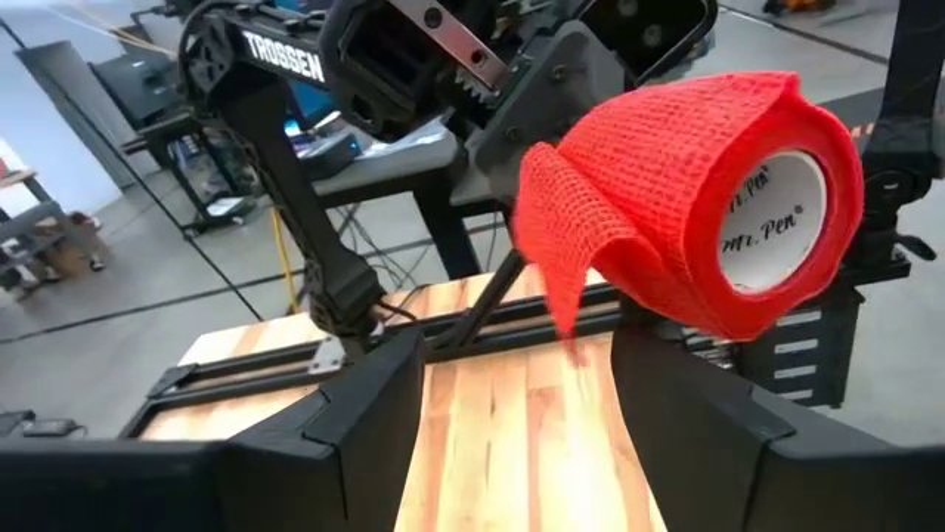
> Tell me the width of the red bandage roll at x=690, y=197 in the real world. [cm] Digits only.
5.2
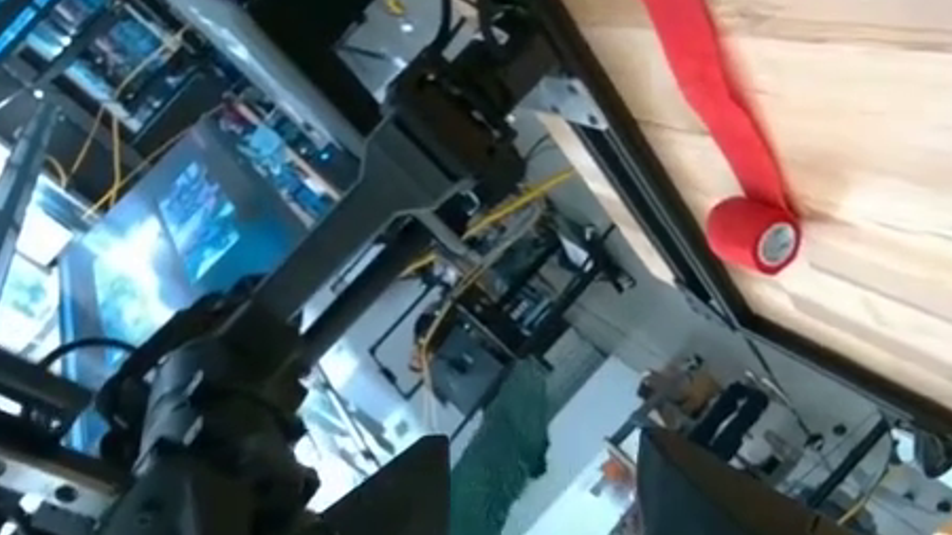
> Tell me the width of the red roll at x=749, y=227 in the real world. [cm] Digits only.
4.5
